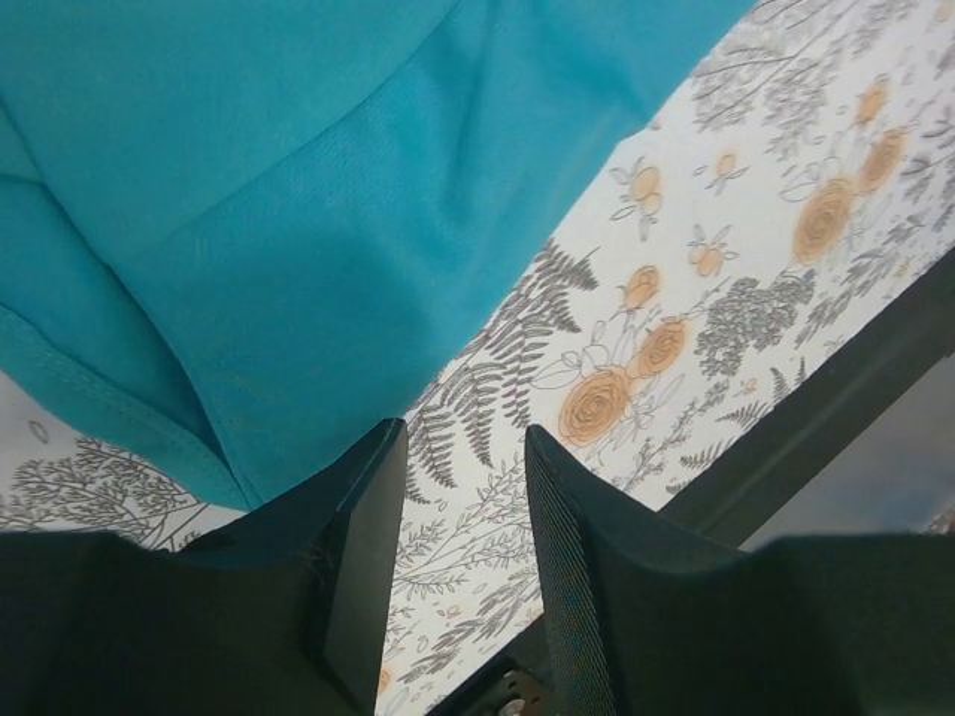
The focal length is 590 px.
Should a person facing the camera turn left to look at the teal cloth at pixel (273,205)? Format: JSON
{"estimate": "no"}

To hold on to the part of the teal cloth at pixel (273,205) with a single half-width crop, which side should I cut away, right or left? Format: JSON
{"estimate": "right"}

